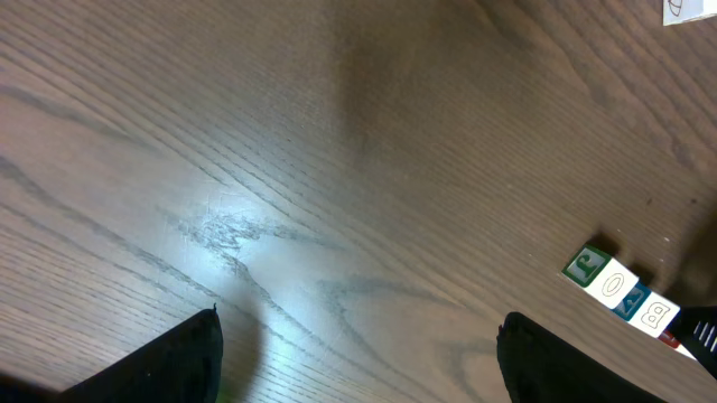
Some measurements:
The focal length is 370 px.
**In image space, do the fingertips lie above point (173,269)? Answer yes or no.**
No.

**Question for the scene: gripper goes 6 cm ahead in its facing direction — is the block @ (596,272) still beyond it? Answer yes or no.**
Yes

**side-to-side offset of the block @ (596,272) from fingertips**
170 mm to the right, more or less.

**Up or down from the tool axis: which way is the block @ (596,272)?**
Go down.

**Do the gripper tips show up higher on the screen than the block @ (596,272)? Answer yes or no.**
No.

